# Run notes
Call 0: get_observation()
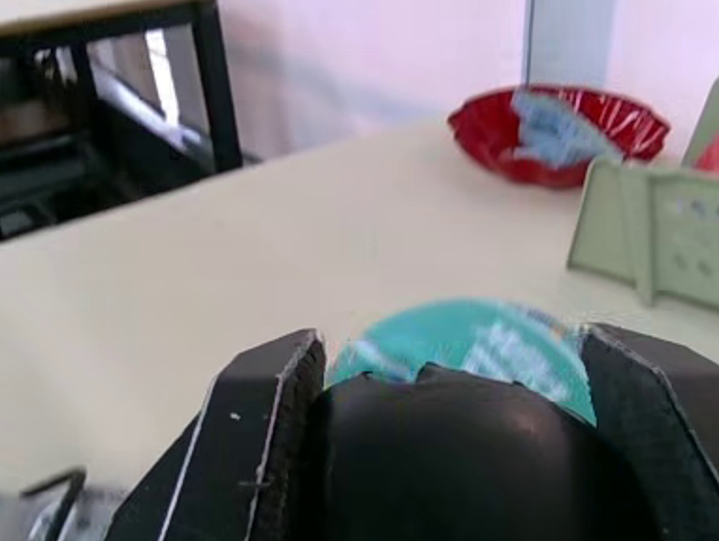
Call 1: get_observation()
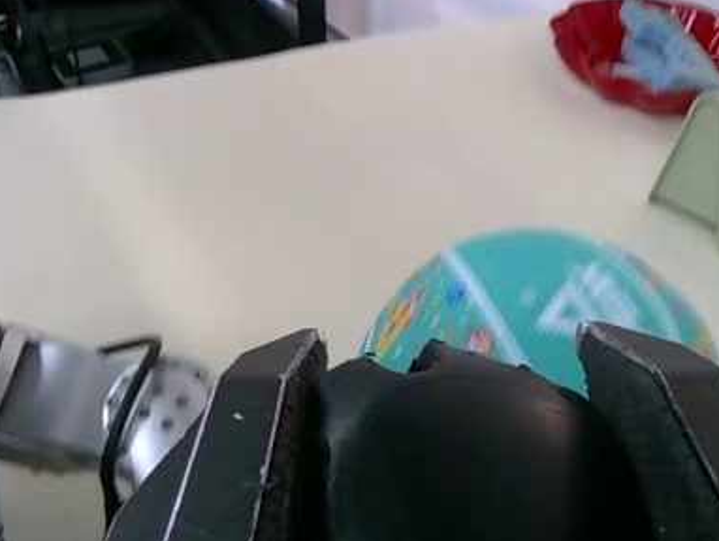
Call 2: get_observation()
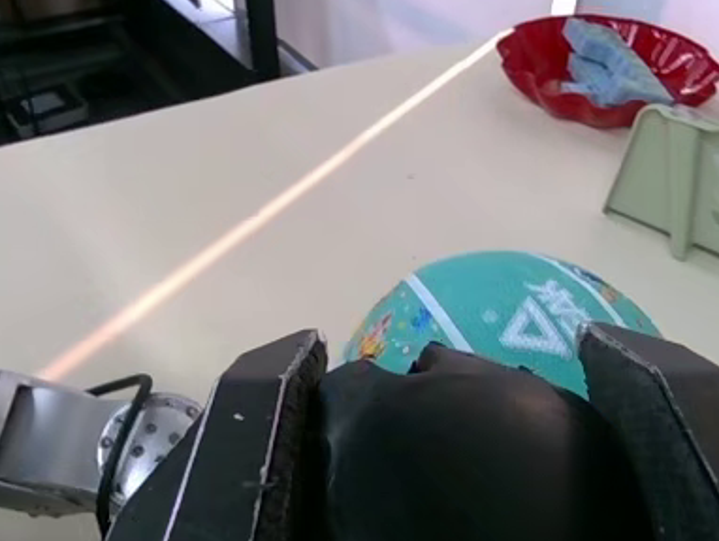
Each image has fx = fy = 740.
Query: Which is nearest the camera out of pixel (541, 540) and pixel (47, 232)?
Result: Pixel (541, 540).
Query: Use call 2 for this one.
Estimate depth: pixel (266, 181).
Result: Around 69.3 centimetres.
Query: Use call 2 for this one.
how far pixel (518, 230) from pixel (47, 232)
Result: Around 40.3 centimetres.
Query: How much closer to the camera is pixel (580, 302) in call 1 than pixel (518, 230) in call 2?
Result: 33.2 centimetres.
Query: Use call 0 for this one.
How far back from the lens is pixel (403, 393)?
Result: Around 8.0 centimetres.
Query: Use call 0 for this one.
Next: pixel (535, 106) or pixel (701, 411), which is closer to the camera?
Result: Pixel (701, 411).
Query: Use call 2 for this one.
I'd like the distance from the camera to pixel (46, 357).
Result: Around 51.8 centimetres.
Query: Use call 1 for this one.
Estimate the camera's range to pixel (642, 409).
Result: Around 7.3 centimetres.
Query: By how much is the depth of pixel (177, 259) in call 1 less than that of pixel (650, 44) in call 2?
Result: 28.8 centimetres.
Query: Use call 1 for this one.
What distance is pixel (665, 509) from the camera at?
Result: Around 6.7 centimetres.
